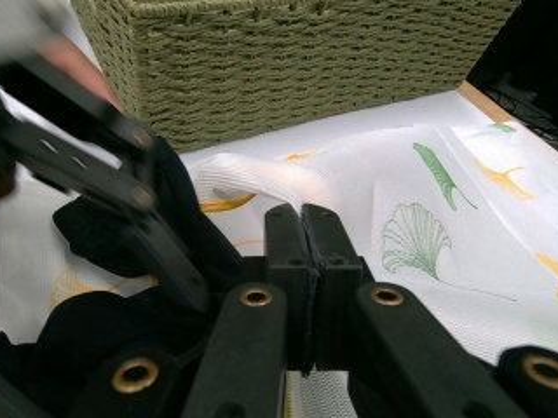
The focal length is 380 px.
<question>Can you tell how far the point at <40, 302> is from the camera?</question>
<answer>20.6 centimeters</answer>
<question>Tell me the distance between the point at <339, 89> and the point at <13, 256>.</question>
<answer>28.4 centimeters</answer>
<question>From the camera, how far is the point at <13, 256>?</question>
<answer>21.9 centimeters</answer>
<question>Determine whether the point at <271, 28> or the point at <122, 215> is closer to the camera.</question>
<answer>the point at <122, 215></answer>
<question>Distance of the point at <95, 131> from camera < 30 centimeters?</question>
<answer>yes</answer>
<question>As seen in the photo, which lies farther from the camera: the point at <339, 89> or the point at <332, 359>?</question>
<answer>the point at <339, 89></answer>
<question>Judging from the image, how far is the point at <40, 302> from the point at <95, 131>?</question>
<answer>12.0 centimeters</answer>
